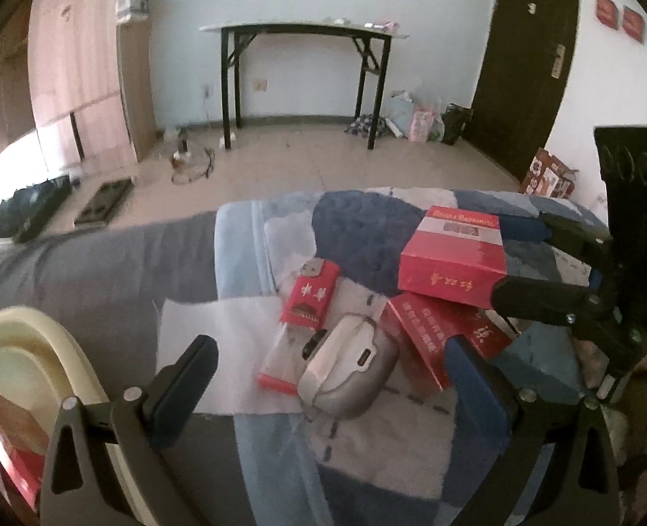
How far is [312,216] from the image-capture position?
197 mm

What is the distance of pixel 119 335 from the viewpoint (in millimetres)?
125

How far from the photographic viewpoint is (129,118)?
1017mm

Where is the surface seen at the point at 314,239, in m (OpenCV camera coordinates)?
(-0.006, -0.016, 0.180)

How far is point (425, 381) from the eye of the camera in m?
0.113

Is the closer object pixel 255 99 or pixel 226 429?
pixel 226 429

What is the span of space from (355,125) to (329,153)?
1.405ft

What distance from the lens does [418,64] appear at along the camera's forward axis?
1.447 m

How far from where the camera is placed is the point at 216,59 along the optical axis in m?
1.218

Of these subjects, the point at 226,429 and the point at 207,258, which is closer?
the point at 226,429

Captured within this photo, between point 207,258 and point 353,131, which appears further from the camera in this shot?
point 353,131

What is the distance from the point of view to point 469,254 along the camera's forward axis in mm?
125

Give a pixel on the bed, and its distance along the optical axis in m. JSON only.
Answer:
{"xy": [245, 453], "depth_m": 0.100}

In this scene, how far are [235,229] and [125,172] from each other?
1.513 metres

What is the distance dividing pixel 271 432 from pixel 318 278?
9.1cm

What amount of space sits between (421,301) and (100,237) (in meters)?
0.255

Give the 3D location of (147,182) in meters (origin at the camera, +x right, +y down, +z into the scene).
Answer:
(-0.875, -0.393, 1.068)

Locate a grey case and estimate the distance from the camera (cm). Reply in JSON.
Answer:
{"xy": [348, 368], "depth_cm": 10.6}

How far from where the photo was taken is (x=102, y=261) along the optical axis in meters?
0.154
